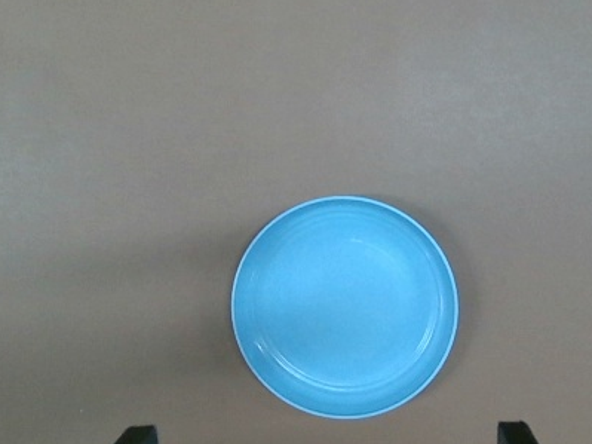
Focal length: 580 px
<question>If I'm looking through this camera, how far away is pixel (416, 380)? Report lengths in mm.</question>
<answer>497 millimetres.</answer>
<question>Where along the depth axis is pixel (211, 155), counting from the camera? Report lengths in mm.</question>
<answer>529 millimetres.</answer>
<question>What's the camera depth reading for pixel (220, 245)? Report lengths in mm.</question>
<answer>535 millimetres.</answer>
